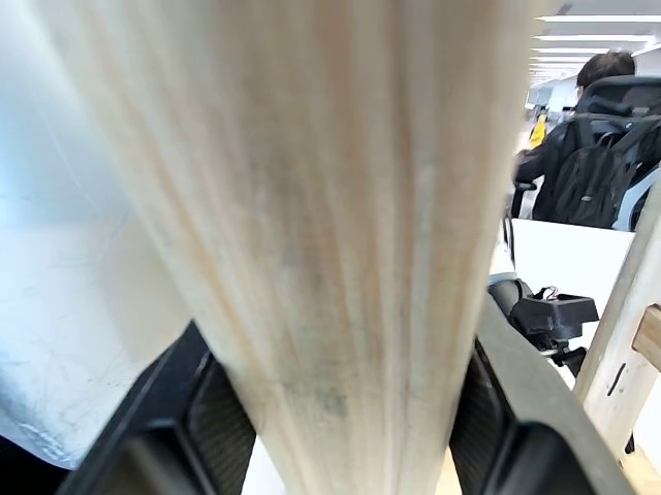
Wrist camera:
Prompt: The point at column 453, row 282 — depth?
[a] 4.0 cm [b] 6.7 cm
Response: b

Prompt: What's the depth of the point at column 291, row 429 in this frame?
[a] 6.9 cm [b] 12.8 cm
Response: a

Prompt: How far is the point at column 300, row 159 from me, looking through this camera?
[a] 10.9 cm [b] 3.3 cm [c] 6.0 cm
Response: c

Prompt: What depth would a depth sensor at the camera report for the point at column 270, row 97?
[a] 8.5 cm [b] 5.7 cm [c] 3.8 cm
Response: b

Prompt: What's the distance from my viewpoint to the point at column 129, row 130?
[a] 13.1 cm [b] 6.3 cm [c] 4.4 cm [d] 9.1 cm
Response: b

